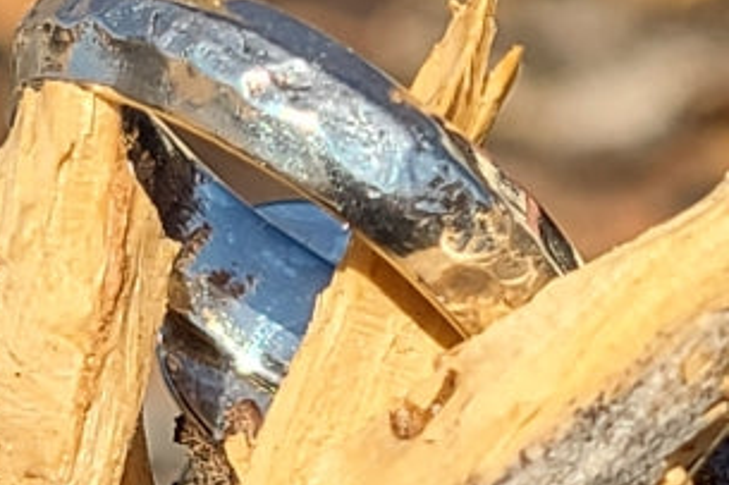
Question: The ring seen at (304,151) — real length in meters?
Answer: 0.020

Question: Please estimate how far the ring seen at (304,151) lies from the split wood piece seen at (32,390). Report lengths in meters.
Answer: 0.015

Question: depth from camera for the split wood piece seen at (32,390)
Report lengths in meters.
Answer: 0.118

